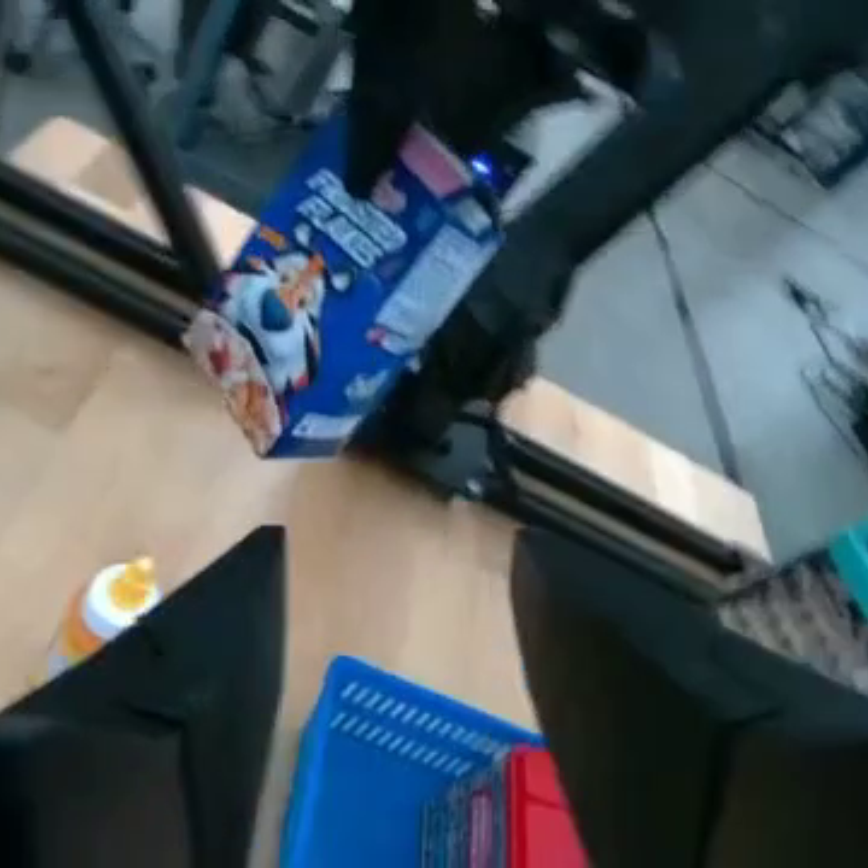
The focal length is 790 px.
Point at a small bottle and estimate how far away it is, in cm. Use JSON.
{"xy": [121, 594], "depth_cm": 30.1}
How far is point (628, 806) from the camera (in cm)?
7.4
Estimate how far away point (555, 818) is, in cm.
34.7
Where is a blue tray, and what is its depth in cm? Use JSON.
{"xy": [394, 739], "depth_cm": 41.3}
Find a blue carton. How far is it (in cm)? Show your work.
Location: (333, 297)
Edges: (236, 423), (440, 145)
Size in pixels = √((440 − 236)² + (423 − 145)²) = 345 px
Actual size ≈ 13.2 cm
Depth = focal length × actual size / size in pixels = 790 × 13.2 / 345 = 30.2 cm
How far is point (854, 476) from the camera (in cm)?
302.0
